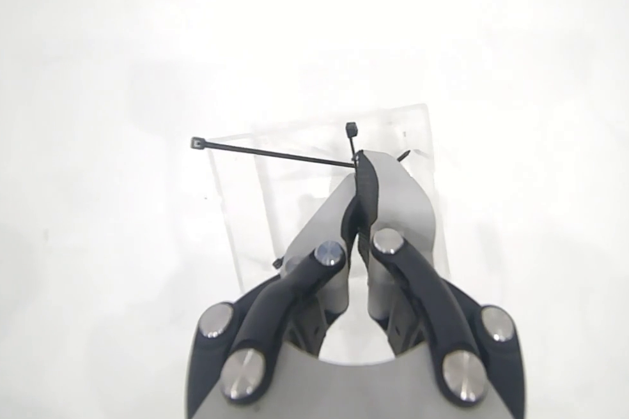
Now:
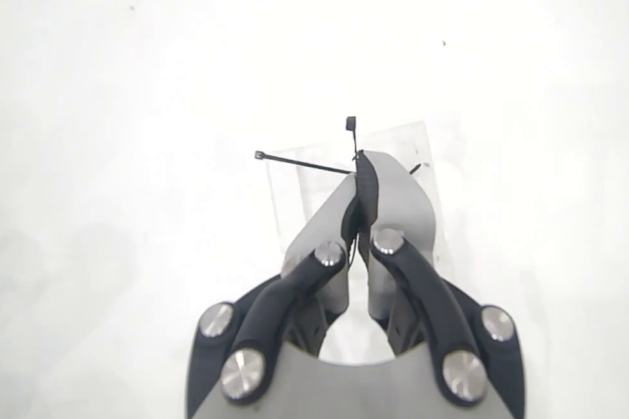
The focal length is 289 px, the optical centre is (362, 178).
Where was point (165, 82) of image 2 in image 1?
[43, 15]
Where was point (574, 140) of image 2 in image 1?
[580, 126]
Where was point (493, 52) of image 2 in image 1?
[503, 11]
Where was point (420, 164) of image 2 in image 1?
[410, 151]
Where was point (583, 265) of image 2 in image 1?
[569, 259]
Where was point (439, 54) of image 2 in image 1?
[438, 7]
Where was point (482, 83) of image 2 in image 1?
[487, 50]
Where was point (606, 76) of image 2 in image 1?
[624, 52]
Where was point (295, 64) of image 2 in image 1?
[244, 5]
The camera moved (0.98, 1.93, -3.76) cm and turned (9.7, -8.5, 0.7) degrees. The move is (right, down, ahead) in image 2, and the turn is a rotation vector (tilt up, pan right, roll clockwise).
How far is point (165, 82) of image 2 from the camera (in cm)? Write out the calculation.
Same point in image 1: (43, 15)
Lens distortion: too large to triangulate
Depth by eye ≈ 22.0 cm
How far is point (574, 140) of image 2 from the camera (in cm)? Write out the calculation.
Same point in image 1: (580, 126)
Lens distortion: small
With the camera's turn undone = (580, 126) rotated by (-9.7, 8.5, -0.7) degrees = (651, 169)
Disparity in x = 651 - 574 = 77 px
Pixels from centre = 651 - 362 = 289 px
Depth = (focal length · move right - pixels from centre · move ahead) / disparity = (289 · 0.98 - 289 · (-3.76)) / 77 = (283.22 - (-1086.64)) / 77 = 1369.86 / 77 = 17.8 cm
